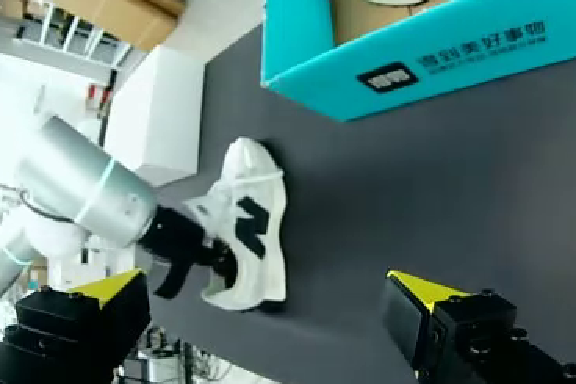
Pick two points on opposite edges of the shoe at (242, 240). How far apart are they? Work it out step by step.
Actual size ≈ 26.3 cm
Edges: (227, 150), (253, 306)
Size in the image = √((253 - 227)² + (306 - 150)²) = 158 px
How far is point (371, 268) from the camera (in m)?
0.395
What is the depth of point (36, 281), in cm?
327.3
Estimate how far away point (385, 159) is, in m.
0.414
